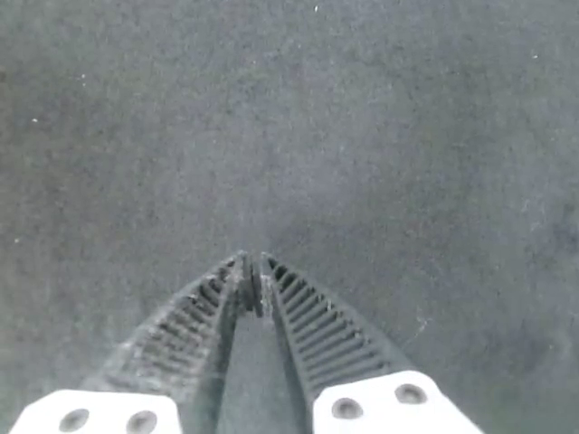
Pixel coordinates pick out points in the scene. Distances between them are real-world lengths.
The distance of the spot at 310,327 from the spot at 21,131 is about 12 centimeters.
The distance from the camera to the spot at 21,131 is 14 centimeters.
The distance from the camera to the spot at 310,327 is 10 centimeters.
